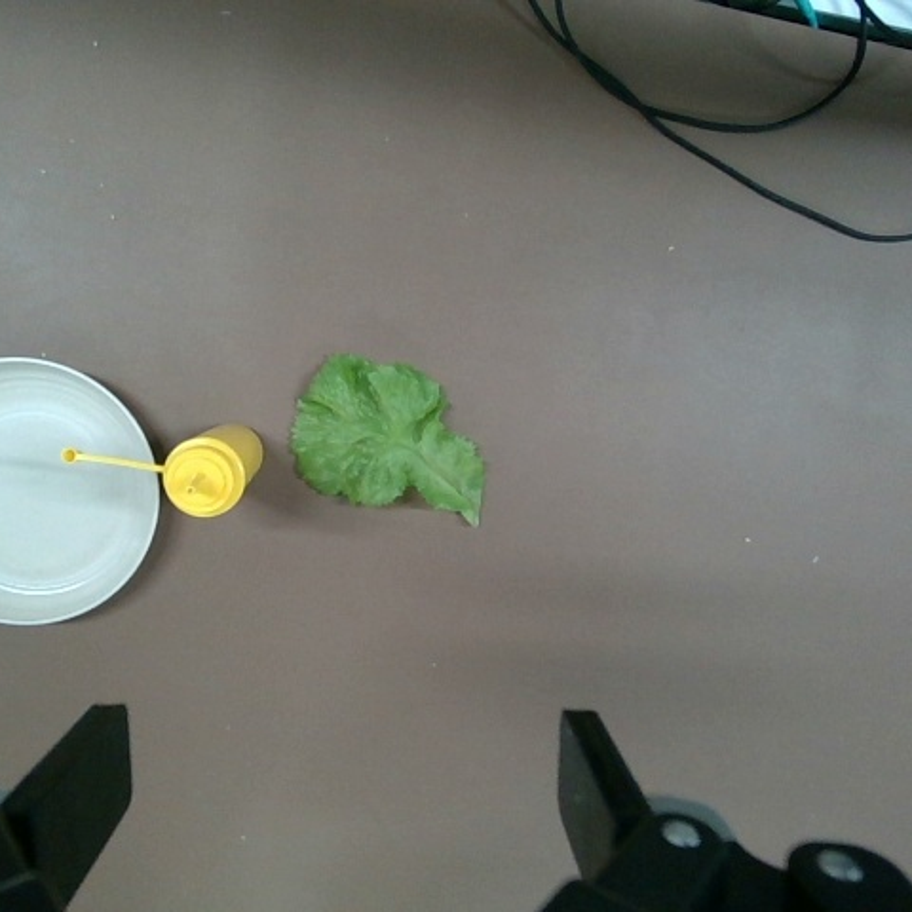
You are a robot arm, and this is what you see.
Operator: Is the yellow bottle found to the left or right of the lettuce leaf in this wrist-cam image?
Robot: Left.
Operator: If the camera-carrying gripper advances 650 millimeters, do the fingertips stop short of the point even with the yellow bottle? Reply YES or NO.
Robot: NO.
